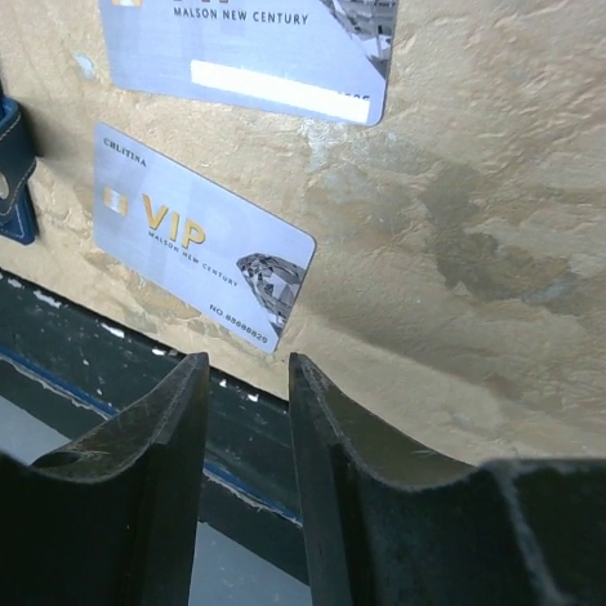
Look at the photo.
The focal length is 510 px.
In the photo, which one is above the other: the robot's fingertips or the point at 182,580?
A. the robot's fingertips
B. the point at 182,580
A
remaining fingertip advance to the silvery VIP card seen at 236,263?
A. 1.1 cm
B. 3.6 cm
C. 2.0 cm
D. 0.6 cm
B
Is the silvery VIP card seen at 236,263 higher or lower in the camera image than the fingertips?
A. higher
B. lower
A
